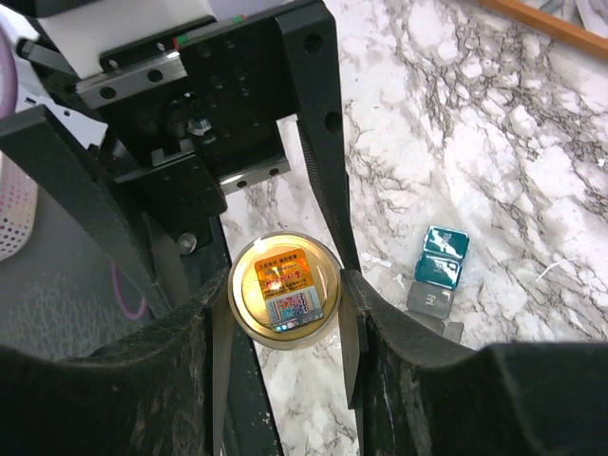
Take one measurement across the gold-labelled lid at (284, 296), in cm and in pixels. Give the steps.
True size ~ 4.0 cm
Edges: (284, 232), (284, 349)
Apparent size = 349 - 232 = 117 px
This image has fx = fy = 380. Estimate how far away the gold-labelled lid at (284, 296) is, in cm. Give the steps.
Depth = focal length * true size / apparent size = 380 * 4.0 / 117 = 13.0 cm
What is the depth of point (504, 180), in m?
0.381
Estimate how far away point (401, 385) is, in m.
0.061
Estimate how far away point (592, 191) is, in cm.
34.9
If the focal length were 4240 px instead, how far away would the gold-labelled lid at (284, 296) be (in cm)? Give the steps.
Depth = focal length * true size / apparent size = 4240 * 4.0 / 117 = 145.0 cm
